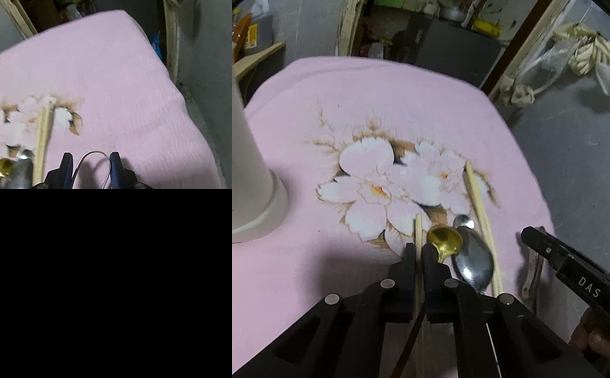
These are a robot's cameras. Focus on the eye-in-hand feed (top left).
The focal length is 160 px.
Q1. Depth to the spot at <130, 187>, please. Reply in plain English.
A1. Somewhere near 7.3 centimetres.

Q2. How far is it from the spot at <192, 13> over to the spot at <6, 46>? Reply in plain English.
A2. Roughly 96.8 centimetres in a straight line.

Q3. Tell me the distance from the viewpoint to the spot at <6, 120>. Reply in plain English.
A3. Looks like 19.1 centimetres.

